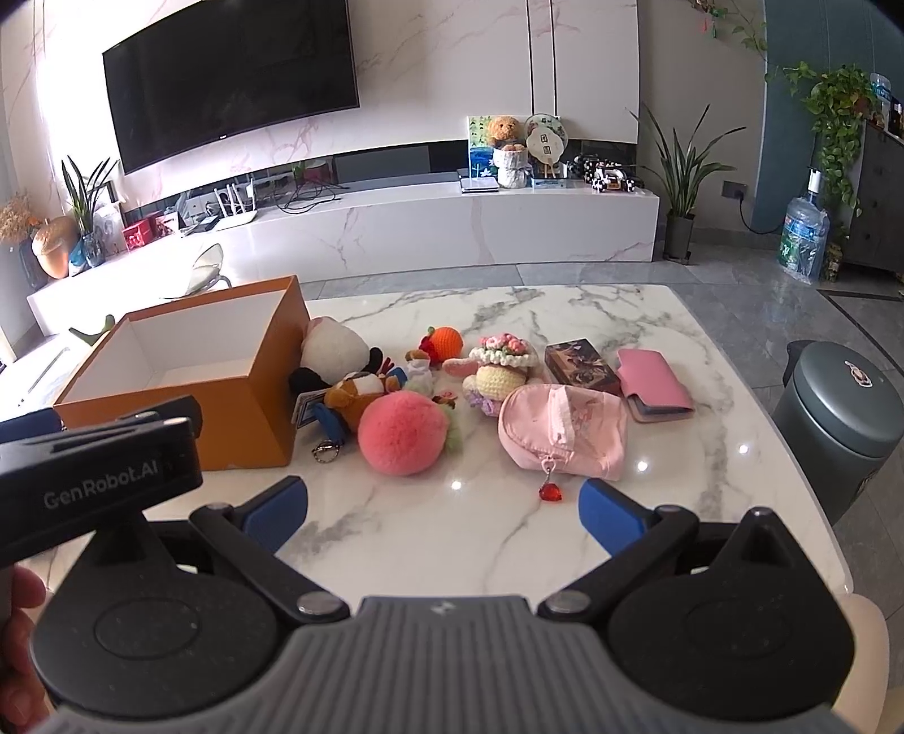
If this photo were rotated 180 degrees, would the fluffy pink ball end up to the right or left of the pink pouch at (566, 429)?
Right

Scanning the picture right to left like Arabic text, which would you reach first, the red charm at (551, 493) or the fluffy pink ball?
The red charm

